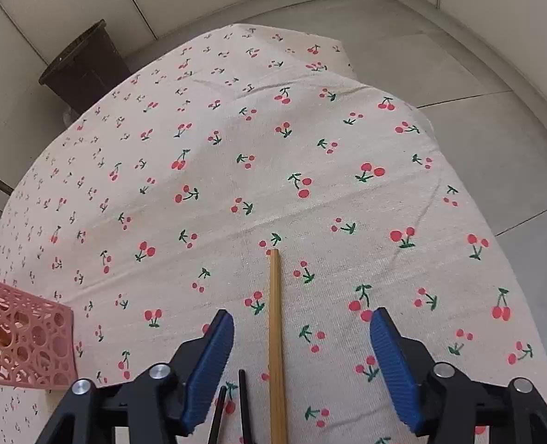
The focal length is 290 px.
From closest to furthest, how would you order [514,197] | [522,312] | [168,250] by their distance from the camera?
[522,312], [168,250], [514,197]

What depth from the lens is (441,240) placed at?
0.131 meters

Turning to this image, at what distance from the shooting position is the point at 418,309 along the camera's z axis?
0.120m

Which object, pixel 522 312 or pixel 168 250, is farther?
pixel 168 250

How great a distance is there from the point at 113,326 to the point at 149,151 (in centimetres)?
13.6

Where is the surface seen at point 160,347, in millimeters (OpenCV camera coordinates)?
(-69, 73, 148)

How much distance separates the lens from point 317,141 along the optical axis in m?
0.180

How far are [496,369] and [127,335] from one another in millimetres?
215

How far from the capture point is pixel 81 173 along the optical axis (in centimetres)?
23.9

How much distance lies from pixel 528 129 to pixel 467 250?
1.851 feet

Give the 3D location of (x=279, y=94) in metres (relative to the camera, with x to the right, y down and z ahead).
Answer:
(0.003, -0.096, 0.200)

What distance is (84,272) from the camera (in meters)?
0.191

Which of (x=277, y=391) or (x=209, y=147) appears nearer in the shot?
(x=277, y=391)

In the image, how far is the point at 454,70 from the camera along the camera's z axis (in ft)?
1.700

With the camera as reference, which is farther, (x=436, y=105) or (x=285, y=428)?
(x=436, y=105)

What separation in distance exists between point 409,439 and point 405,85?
636 millimetres

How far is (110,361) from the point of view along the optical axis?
15.4 centimetres

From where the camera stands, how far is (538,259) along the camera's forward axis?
30.7 cm

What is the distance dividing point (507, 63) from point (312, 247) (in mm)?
679

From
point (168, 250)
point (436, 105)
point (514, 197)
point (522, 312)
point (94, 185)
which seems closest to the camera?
point (522, 312)

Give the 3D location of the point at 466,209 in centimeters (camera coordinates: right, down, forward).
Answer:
(10.7, -0.9, 13.3)

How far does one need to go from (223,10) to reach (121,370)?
3.499 feet

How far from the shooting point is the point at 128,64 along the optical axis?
0.854 metres
